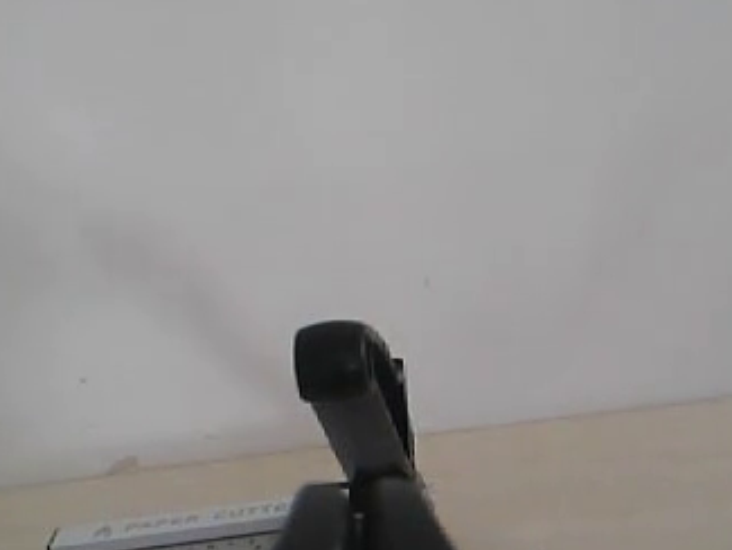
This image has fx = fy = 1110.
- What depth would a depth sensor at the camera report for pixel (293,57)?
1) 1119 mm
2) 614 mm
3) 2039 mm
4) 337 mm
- 2
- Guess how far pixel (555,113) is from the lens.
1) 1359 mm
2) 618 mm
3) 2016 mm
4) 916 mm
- 2
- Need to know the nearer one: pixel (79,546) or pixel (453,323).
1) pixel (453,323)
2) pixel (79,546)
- 2
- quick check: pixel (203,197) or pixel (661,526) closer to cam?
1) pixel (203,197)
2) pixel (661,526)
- 2
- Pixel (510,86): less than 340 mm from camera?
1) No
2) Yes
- 1
